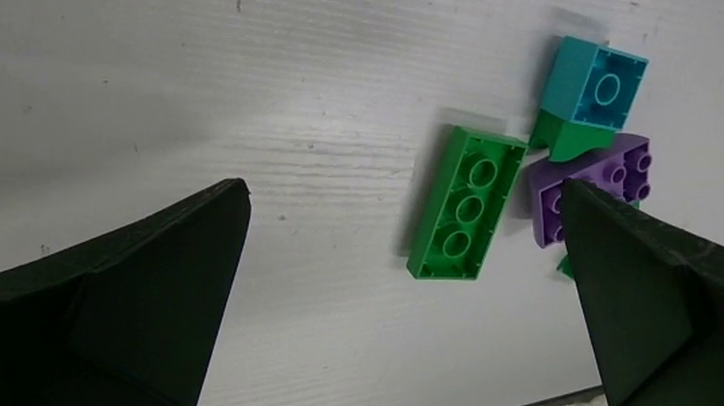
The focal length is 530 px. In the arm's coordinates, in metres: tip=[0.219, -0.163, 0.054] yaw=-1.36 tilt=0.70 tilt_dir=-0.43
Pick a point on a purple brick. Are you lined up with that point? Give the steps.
Purple brick: pixel (619, 168)
Spot straight below the gripper: (345, 138)
Error right in the image ~ 0.120 m
Error up in the image ~ -0.029 m
Image right, in the arm's axes = (cos(yaw), sin(yaw)) = (cos(-1.36), sin(-1.36)) = (0.209, -0.978)
Image up, in the arm's axes = (-sin(yaw), cos(yaw)) = (0.978, 0.209)
Move = error right * image right + error up * image up = 0.120 * (0.209, -0.978) + (-0.029) * (0.978, 0.209) = (-0.003, -0.123) m
Goal = tip + move = (0.219, -0.163) + (-0.003, -0.123) = (0.216, -0.286) m
Distance to move = sqrt((-0.003)**2 + (-0.123)**2) = 0.123 m
Lined up (within 0.02 m)? 0.123 >= 0.02, so no
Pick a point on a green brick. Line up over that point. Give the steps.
Green brick: pixel (481, 161)
Spot straight below the gripper: (345, 138)
Error right in the image ~ 0.051 m
Error up in the image ~ -0.015 m
Image right, in the arm's axes = (cos(yaw), sin(yaw)) = (cos(-1.36), sin(-1.36)) = (0.209, -0.978)
Image up, in the arm's axes = (-sin(yaw), cos(yaw)) = (0.978, 0.209)
Move = error right * image right + error up * image up = 0.051 * (0.209, -0.978) + (-0.015) * (0.978, 0.209) = (-0.004, -0.053) m
Goal = tip + move = (0.219, -0.163) + (-0.004, -0.053) = (0.215, -0.216) m
Distance to move = sqrt((-0.004)**2 + (-0.053)**2) = 0.053 m
Lined up before moving (within 0.02 m)? 0.053 >= 0.02, so no
